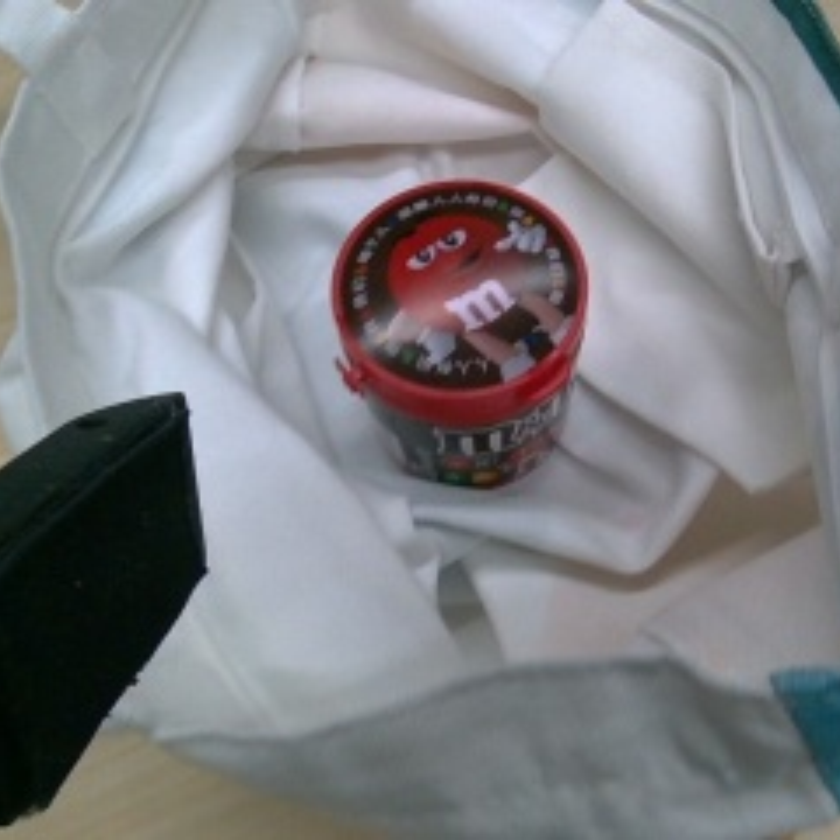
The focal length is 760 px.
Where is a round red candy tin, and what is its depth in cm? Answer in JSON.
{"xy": [460, 271], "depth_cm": 18.8}
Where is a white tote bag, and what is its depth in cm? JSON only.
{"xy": [610, 694], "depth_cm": 12.9}
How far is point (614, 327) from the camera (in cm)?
26.7
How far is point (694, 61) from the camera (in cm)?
27.0
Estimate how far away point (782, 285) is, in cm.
21.7
